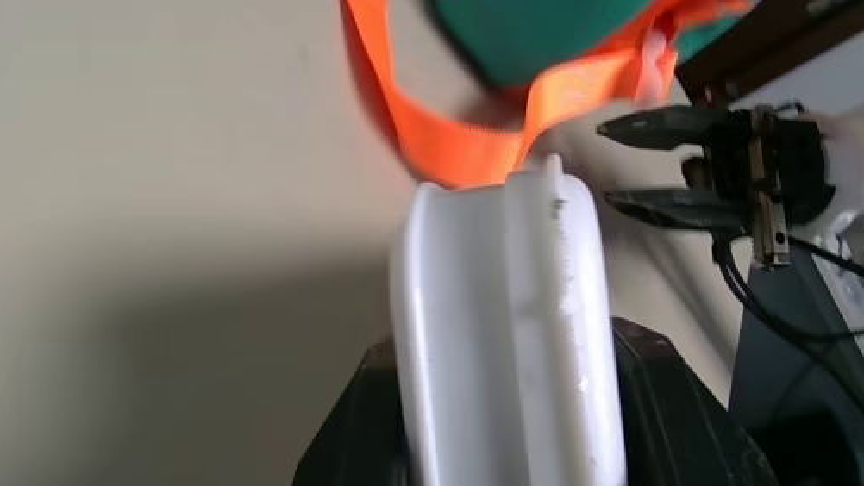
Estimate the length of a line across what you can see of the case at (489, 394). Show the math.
Actual size ≈ 2.7 cm
Edge pixels: (402, 404), (616, 380)
Size in the image = sqrt((616 - 402)^2 + (404 - 380)^2) = 215 px
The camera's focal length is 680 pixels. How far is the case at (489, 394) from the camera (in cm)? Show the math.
Distance from the camera = focal length * actual size / size in the image = 680 * 2.7 / 215 = 8.5 cm
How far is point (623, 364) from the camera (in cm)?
9.9
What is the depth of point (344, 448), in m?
0.085
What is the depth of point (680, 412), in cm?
8.9
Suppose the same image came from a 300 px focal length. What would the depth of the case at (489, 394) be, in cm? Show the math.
Distance from the camera = focal length * actual size / size in the image = 300 * 2.7 / 215 = 3.8 cm
